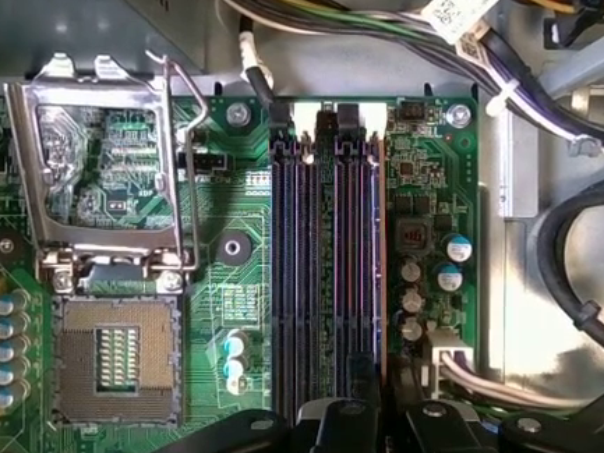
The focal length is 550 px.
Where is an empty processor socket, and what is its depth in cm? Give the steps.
Location: (117, 347)
Endpoints: (57, 361), (180, 361)
Span in the image = 180 − 57 = 123 px
Actual span ≈ 4.0 cm
Distance from the camera = focal length × actual span ÷ span in the image = 550 × 4.0 ÷ 123 = 17.9 cm
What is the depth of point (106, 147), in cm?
18.1
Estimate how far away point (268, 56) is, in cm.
18.9
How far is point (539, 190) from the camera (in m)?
0.194
